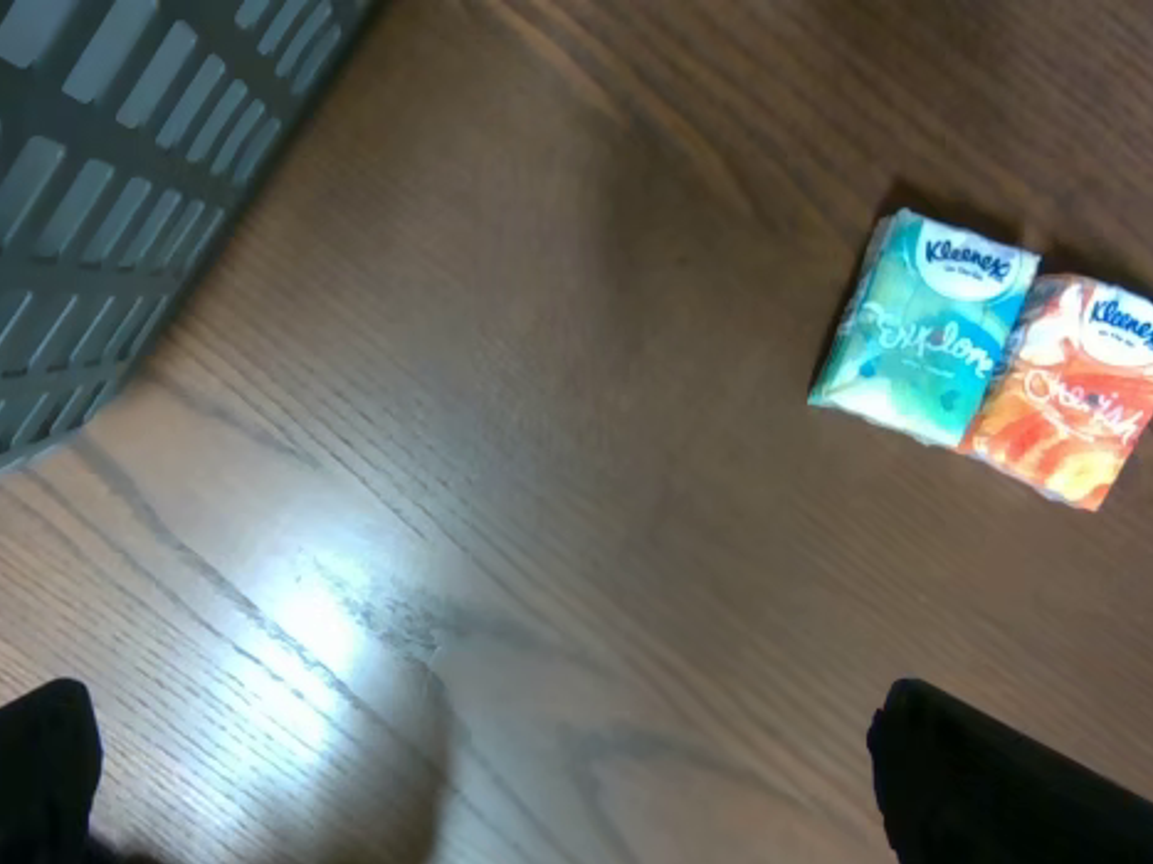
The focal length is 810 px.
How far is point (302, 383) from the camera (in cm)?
33.0
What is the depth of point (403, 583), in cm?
33.6
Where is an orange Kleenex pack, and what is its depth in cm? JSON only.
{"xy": [1099, 346], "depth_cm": 27.8}
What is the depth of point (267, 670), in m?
0.344
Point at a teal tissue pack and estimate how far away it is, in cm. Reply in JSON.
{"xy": [907, 373], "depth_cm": 28.4}
